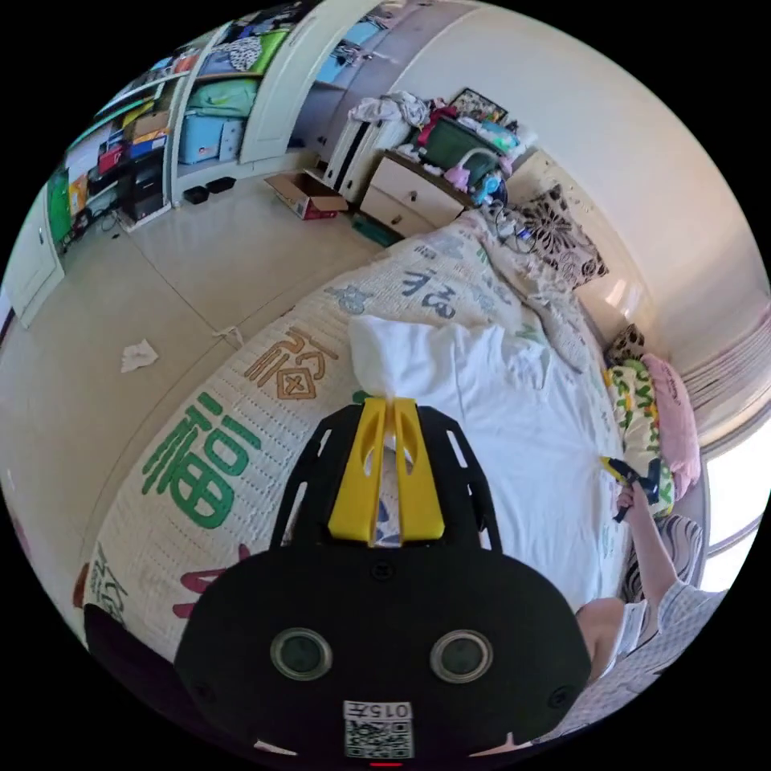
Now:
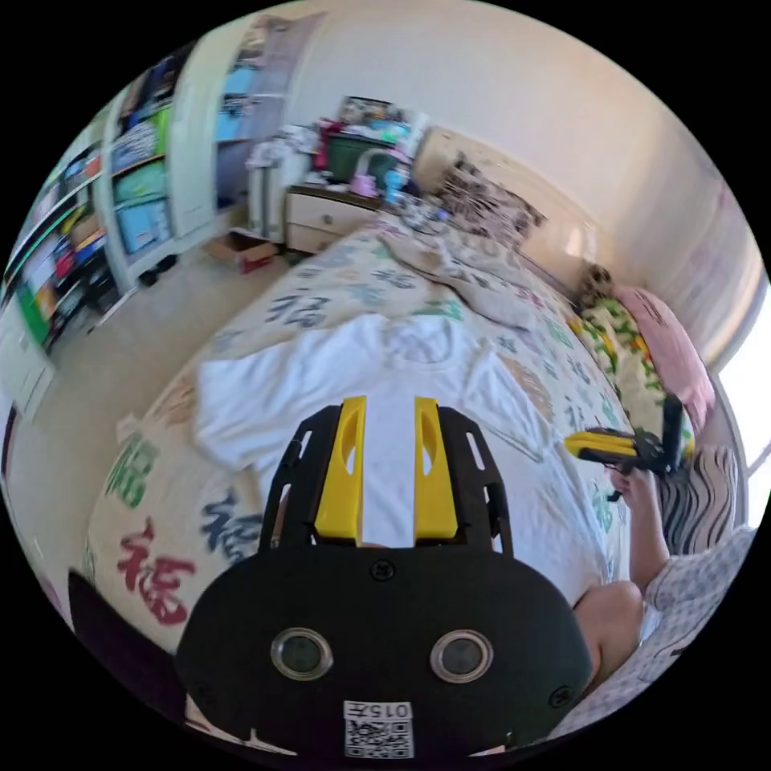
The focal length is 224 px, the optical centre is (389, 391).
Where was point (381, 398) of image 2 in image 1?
[509, 414]
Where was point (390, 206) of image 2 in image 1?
[480, 207]
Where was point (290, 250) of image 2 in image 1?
[359, 212]
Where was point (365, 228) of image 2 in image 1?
[463, 223]
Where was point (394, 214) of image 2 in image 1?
[483, 218]
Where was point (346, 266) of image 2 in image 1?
[459, 260]
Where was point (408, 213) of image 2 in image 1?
[497, 221]
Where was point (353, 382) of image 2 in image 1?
[490, 392]
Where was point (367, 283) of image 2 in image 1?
[481, 287]
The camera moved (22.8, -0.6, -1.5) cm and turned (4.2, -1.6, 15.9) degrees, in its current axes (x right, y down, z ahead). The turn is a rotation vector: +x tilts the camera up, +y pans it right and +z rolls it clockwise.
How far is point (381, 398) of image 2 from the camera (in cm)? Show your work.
Match in image 1: (509, 414)
Lens distortion: too large to triangulate
Estimated depth ≈ 34.9 cm
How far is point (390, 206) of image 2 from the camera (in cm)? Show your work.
Match in image 1: (480, 207)
Lens distortion: too large to triangulate
Estimated depth ≈ 102.0 cm
